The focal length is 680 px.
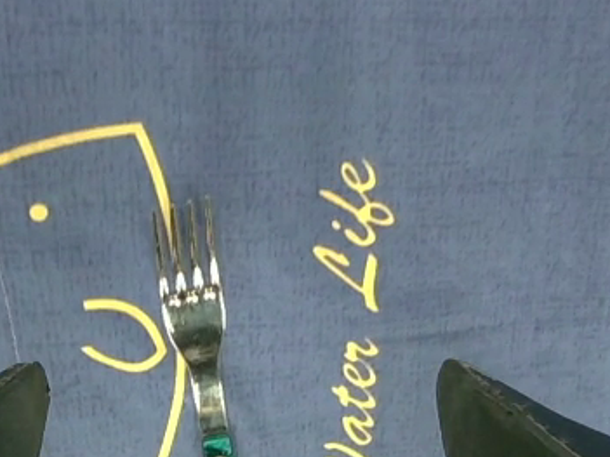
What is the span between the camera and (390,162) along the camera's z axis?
27.3 centimetres

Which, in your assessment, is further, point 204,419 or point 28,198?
point 204,419

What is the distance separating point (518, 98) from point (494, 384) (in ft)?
0.595

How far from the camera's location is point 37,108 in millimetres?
233

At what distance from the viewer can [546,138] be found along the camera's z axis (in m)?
0.290

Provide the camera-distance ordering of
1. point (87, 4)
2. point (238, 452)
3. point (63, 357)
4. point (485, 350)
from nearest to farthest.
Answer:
point (87, 4) < point (63, 357) < point (238, 452) < point (485, 350)

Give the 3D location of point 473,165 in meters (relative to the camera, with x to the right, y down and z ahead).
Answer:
(0.067, -0.024, 0.283)

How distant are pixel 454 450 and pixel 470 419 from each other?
0.041 ft

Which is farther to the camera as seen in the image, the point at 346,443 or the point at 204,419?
the point at 346,443

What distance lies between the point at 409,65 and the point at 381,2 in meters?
0.025

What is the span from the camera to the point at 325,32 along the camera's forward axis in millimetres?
256

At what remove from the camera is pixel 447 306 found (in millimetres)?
293

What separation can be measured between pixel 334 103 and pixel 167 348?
114 millimetres

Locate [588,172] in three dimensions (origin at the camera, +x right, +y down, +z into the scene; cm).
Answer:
(11.7, -2.2, 29.8)

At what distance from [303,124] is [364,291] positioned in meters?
0.072

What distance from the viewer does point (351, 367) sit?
28.6 centimetres

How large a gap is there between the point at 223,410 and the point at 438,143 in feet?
0.452

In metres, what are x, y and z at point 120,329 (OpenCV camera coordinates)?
(-0.072, 0.039, 0.256)

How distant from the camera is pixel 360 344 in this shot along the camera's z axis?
284 mm

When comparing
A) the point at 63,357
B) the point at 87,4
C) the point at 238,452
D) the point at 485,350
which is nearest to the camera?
the point at 87,4

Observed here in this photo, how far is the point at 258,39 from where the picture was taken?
250 millimetres

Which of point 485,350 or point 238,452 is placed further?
point 485,350

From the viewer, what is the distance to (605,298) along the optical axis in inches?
12.31
